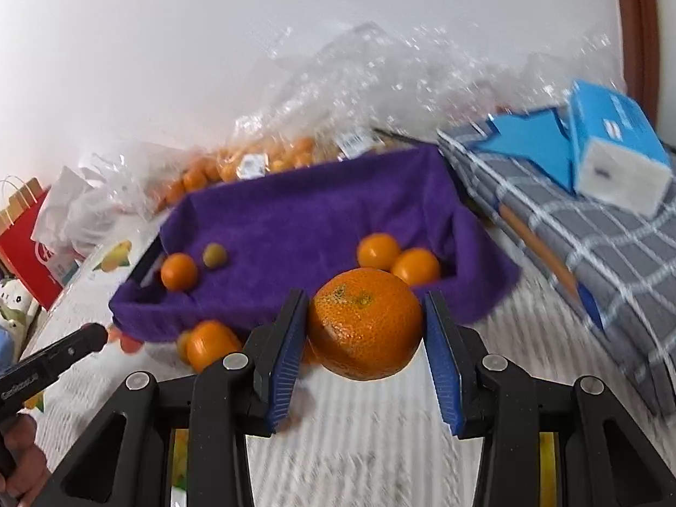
(1) To carry the small brownish-green fruit at (x=215, y=256) over to the orange at (x=363, y=318), should the arm head toward the left side of the frame?
Solution: no
(2) If someone meant to list the small brownish-green fruit at (x=215, y=256) and the orange at (x=363, y=318) from left to right but mistakenly went right to left, which would they name first, the orange at (x=363, y=318) or the small brownish-green fruit at (x=215, y=256)?
Solution: the orange
(3) To make the small brownish-green fruit at (x=215, y=256) as far from the camera as the orange at (x=363, y=318), which way would the small brownish-green fruit at (x=215, y=256) need to move, away from the camera or toward the camera?
Solution: toward the camera
